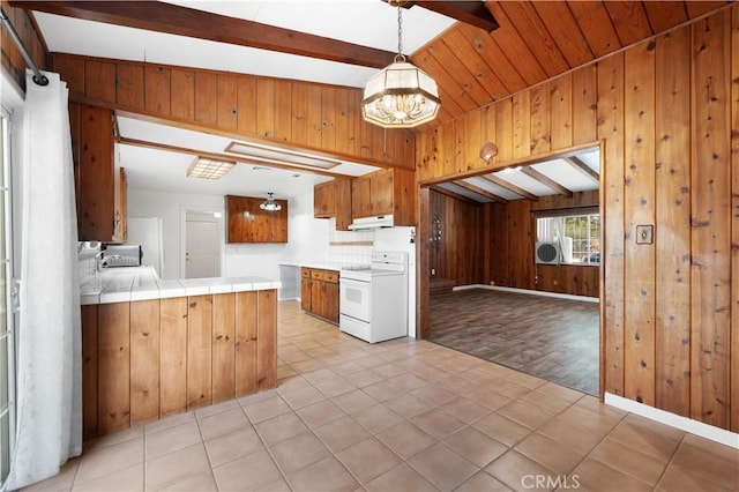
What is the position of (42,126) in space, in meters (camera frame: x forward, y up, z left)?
(1.68, 0.61, 1.67)

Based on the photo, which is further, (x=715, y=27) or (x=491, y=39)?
(x=491, y=39)

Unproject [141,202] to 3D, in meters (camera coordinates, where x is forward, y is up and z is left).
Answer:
(6.39, 0.84, 4.44)

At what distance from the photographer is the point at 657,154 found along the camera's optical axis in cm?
230

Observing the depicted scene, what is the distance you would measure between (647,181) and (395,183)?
2.45 meters

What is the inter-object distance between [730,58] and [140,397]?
4370 mm

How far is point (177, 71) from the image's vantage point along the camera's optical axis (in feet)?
8.43

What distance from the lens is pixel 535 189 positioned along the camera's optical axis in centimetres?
766

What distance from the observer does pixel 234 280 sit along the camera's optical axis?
2.80 metres

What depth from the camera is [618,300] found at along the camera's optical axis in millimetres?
2512

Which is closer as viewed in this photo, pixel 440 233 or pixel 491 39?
pixel 491 39

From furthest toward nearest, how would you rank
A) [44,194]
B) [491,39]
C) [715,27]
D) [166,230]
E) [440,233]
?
1. [440,233]
2. [166,230]
3. [491,39]
4. [715,27]
5. [44,194]

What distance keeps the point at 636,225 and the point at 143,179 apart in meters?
6.40

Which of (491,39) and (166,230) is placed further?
(166,230)

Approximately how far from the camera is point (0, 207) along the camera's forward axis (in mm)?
1643

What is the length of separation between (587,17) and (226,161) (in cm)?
362

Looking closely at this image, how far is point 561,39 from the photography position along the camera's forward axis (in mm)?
2533

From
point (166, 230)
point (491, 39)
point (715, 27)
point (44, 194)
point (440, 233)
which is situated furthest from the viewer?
point (440, 233)

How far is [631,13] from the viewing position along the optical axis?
7.29ft

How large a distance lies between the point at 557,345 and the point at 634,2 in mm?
3434

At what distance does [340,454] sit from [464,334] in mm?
2993

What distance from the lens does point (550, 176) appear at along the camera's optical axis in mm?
6488

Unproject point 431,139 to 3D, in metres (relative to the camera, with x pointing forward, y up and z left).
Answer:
(4.02, 1.31, -0.76)
